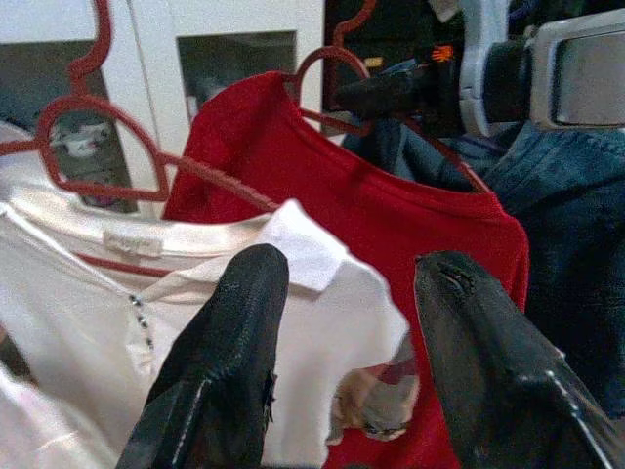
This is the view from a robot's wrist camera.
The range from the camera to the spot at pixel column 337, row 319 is 28 centimeters.
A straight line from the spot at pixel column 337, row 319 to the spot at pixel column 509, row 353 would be 22 centimeters long.
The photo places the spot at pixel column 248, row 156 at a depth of 39 centimeters.
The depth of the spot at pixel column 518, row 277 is 30 centimeters.
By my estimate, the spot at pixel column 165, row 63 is 65 centimeters from the camera.
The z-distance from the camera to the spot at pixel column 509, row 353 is 6 centimeters.
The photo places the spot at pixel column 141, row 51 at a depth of 62 centimeters.
